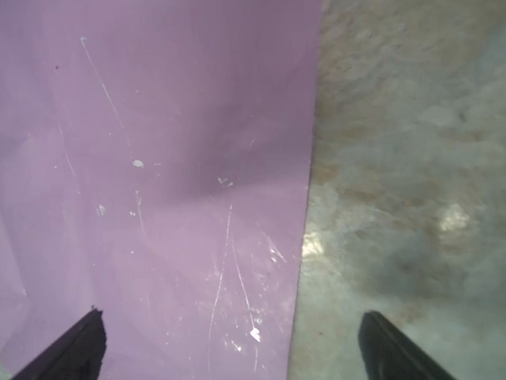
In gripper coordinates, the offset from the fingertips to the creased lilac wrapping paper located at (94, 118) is 7.3 centimeters left, 5.2 centimeters up and 6.8 centimeters forward.
